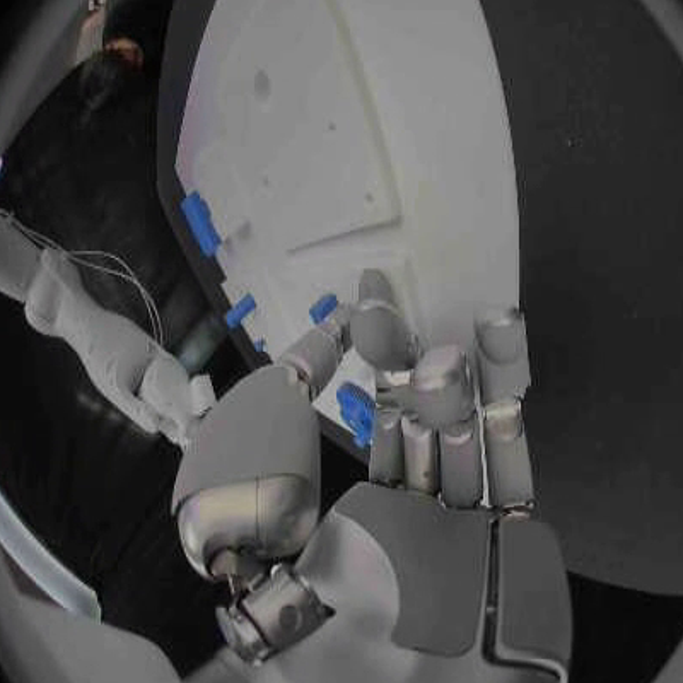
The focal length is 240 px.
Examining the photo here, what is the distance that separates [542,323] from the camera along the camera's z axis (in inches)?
2.97

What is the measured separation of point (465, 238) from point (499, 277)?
0.78 inches

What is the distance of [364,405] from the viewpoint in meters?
0.207

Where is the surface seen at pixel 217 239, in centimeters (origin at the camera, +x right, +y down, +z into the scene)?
(-14.4, -9.3, 23.7)

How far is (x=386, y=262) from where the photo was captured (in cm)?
10.9

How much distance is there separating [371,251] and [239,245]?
17.9 cm

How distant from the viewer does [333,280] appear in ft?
0.475

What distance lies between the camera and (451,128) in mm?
63

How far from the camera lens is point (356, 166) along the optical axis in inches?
3.53

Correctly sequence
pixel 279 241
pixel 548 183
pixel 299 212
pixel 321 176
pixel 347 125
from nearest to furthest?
pixel 548 183 → pixel 347 125 → pixel 321 176 → pixel 299 212 → pixel 279 241

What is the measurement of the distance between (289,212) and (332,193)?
0.042 metres

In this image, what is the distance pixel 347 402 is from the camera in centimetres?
22.3

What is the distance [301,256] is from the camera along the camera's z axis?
0.168m

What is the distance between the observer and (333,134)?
0.087m

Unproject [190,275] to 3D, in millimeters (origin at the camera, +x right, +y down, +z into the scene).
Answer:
(-626, -219, 831)

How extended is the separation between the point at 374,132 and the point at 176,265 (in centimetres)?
97.3

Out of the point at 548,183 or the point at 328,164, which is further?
the point at 328,164

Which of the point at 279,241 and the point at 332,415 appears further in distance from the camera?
the point at 332,415

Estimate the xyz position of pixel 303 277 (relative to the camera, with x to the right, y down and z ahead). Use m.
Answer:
(-0.029, -0.039, 0.171)

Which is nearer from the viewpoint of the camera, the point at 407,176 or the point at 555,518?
the point at 407,176

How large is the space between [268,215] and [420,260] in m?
0.120

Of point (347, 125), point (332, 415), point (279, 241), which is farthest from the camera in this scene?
point (332, 415)

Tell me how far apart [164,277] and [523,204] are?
104.7 cm
